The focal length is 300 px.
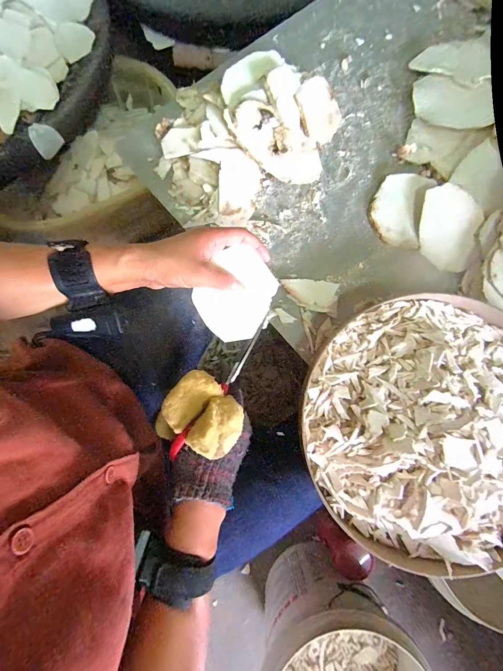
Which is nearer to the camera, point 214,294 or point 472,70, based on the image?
point 214,294

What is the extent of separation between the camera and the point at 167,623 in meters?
0.248

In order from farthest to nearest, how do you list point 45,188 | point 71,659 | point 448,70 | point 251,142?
point 45,188 → point 448,70 → point 251,142 → point 71,659

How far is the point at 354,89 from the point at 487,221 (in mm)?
277

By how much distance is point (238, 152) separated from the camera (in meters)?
0.399

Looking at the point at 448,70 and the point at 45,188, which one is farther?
the point at 45,188

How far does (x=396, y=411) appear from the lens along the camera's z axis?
348mm

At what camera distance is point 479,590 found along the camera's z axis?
58.0 centimetres

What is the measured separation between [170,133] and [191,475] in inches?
16.36

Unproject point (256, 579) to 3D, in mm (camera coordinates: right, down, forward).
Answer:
(12, 627, 778)

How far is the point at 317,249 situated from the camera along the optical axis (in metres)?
0.411

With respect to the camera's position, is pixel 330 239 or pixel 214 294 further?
pixel 330 239

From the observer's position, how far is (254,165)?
0.409m

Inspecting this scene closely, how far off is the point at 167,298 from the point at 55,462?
0.822 feet

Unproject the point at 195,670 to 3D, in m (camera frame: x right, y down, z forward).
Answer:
(-0.044, 0.262, 0.237)

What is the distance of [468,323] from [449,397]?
10.9cm

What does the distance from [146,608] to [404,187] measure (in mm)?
549

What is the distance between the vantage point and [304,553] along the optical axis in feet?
2.458

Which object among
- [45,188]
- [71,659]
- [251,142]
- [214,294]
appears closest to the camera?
[71,659]

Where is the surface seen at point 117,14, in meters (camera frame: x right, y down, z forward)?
(-0.345, -0.824, 0.777)

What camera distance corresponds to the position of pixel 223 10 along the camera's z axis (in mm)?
764

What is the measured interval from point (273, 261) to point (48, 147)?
0.694 m

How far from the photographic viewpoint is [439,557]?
346mm
